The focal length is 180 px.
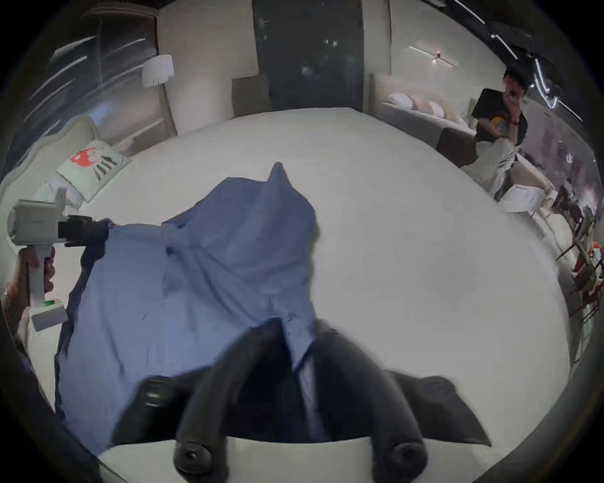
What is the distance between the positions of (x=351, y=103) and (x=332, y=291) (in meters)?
2.89

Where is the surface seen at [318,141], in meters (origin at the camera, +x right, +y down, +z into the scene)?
(0.039, -0.241, 0.384)

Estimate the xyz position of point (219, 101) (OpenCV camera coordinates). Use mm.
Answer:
(-1092, -1869, 1707)

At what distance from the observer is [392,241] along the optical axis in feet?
0.56

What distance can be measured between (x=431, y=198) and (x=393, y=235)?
12.5 cm

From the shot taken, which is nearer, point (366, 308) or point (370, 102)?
point (366, 308)

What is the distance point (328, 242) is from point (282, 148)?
293mm

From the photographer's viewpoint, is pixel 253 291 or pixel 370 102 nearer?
pixel 253 291

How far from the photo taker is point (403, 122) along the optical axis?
1.47 m

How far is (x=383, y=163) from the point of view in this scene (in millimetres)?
299

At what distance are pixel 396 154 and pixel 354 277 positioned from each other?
0.34 meters

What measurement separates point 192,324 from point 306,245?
11.7cm

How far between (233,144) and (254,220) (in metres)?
0.40

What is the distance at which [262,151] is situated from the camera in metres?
0.36

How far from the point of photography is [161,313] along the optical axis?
0.377 feet

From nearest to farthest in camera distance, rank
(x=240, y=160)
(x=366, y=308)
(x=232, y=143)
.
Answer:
1. (x=366, y=308)
2. (x=240, y=160)
3. (x=232, y=143)

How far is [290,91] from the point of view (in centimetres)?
184.4

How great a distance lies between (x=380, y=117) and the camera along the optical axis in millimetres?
1910

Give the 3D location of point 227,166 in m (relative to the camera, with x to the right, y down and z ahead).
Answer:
(-0.150, -0.153, 0.320)

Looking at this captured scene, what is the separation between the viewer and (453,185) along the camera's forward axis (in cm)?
25.6

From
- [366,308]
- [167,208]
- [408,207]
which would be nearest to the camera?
[366,308]

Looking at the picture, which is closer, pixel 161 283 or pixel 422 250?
pixel 161 283

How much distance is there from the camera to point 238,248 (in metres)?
0.15
